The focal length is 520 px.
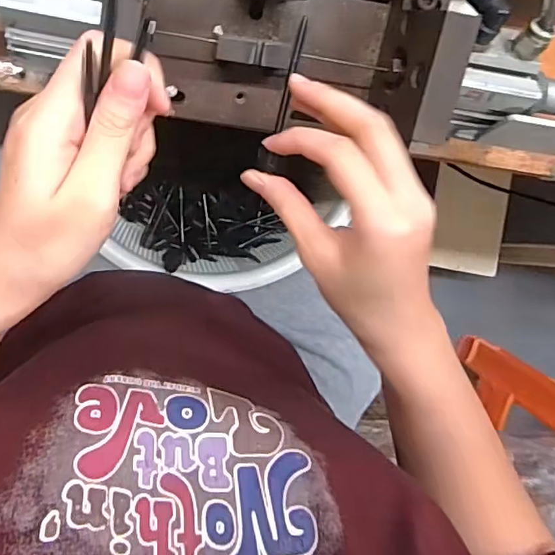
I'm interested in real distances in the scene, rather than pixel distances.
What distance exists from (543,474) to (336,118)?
0.739 meters

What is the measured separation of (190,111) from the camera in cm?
32.1

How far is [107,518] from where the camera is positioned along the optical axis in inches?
8.77

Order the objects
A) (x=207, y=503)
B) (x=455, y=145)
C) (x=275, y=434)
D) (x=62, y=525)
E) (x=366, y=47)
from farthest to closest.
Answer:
(x=455, y=145)
(x=366, y=47)
(x=275, y=434)
(x=207, y=503)
(x=62, y=525)

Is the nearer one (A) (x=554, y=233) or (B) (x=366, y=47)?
(B) (x=366, y=47)

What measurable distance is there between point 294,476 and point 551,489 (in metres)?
0.684

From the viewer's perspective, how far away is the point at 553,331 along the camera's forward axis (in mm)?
1440

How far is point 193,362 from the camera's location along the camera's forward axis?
1.143ft

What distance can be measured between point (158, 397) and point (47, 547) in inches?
3.31

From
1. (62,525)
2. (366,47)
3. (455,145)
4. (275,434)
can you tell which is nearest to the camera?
(62,525)

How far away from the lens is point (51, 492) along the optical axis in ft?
0.721

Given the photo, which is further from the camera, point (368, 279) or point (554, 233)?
point (554, 233)

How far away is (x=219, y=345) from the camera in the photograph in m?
0.381

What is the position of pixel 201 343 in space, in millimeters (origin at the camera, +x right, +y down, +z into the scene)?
(-57, 40, 379)

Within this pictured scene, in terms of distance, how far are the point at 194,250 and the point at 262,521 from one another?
36.3 centimetres

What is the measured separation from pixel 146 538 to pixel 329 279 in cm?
13.8

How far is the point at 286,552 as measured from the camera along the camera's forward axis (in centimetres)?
24.3

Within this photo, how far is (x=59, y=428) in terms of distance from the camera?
24.1cm

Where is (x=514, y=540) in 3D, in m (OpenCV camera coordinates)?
(0.124, 0.134, 0.354)

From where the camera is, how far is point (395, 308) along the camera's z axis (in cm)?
27.2

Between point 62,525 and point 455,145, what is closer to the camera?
point 62,525

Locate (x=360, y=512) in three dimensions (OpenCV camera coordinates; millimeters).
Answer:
(31, 96, 267)

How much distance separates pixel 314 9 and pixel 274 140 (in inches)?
4.36
